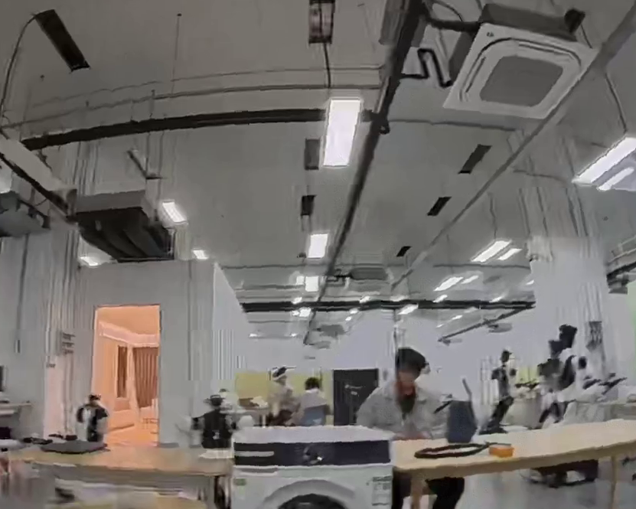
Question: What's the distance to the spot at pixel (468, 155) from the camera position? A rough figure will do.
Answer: ~825 centimeters

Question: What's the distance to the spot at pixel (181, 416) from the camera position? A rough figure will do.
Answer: ~588 centimeters

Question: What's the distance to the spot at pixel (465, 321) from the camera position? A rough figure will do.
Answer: ~899 centimeters

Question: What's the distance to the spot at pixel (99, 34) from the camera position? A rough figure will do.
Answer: ~464 centimeters

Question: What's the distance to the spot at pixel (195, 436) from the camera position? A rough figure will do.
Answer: ~276 centimeters

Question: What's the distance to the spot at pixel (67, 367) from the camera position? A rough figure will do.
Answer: ~576 centimeters

